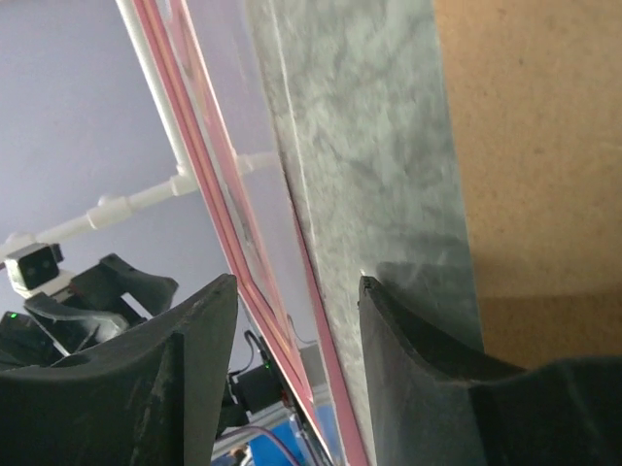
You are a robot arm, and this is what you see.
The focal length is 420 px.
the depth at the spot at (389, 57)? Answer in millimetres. 94 millimetres
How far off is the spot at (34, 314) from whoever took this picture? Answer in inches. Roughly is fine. 17 inches
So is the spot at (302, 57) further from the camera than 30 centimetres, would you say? Nope
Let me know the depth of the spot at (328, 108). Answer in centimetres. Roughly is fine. 13 centimetres
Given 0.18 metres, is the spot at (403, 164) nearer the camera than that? Yep
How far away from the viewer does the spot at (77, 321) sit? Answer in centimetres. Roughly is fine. 43 centimetres
